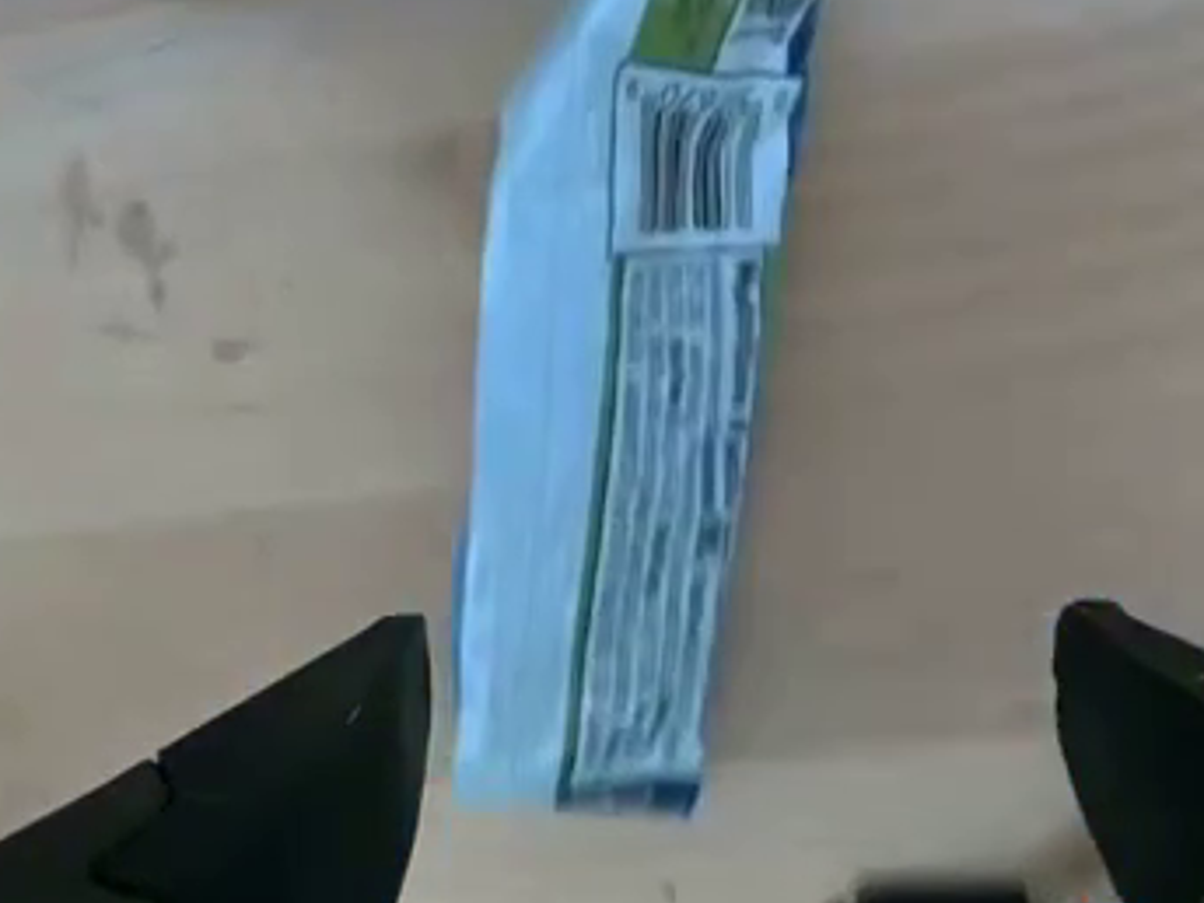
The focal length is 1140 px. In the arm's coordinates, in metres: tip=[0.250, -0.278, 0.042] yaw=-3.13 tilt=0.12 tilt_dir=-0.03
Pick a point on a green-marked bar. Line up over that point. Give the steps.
Green-marked bar: at (638, 435)
Going straight down, the gripper lands at: (742, 530)
Error right in the picture: about -0.012 m
Error up in the picture: about 0.013 m
Picture right, in the arm's axes = (cos(yaw), sin(yaw)) = (cos(-3.13), sin(-3.13)) = (-1.000, -0.012)
Picture up, in the arm's axes = (-sin(yaw), cos(yaw)) = (0.012, -1.000)
Move = error right * picture right + error up * picture up = -0.012 * (-1.000, -0.012) + 0.013 * (0.012, -1.000) = (0.012, -0.013) m
New position = tip + move = (0.250, -0.278) + (0.012, -0.013) = (0.262, -0.291) m
Distance to move = sqrt(0.012^2 + (-0.013)^2) = 0.018 m
Lined up before the move (within 0.02 m)? 0.018 < 0.02, so yes
